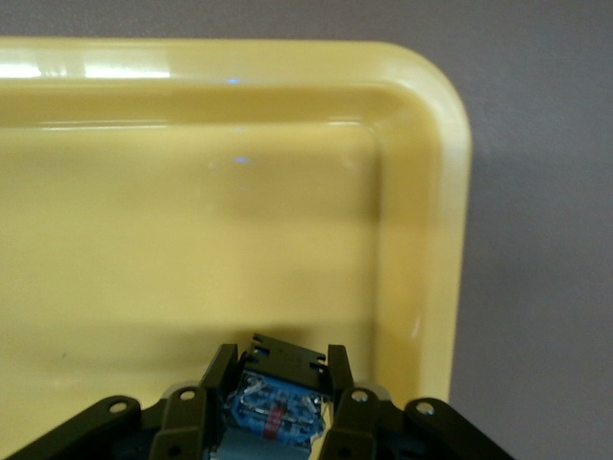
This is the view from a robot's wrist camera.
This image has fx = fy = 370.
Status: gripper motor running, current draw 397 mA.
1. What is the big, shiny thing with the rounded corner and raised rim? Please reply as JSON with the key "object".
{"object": "yellow tray"}
2. Estimate depth: the spot at 273,402.
around 5.1 inches
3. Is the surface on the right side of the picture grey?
Yes, it's grey.
4. From this vantage point, how far off is pixel 261,333?
around 6.7 inches
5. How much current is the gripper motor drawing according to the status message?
The gripper motor is drawing 397 mA.
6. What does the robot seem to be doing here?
Holding an object over a tray
7. The spot at 273,402 to pixel 169,146, how far?
around 4.1 inches
